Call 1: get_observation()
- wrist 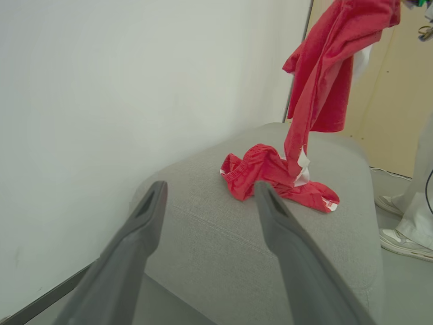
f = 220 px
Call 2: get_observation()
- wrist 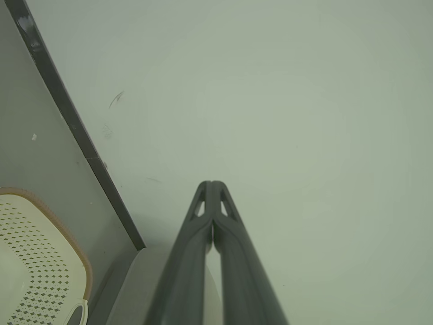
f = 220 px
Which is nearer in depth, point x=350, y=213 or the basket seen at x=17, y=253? The basket seen at x=17, y=253.
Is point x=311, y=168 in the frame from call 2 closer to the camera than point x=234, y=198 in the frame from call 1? No.
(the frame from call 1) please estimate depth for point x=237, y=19 0.819 metres.
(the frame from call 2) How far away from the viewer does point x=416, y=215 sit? 0.562 metres.
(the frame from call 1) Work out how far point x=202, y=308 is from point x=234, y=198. 0.230 metres.
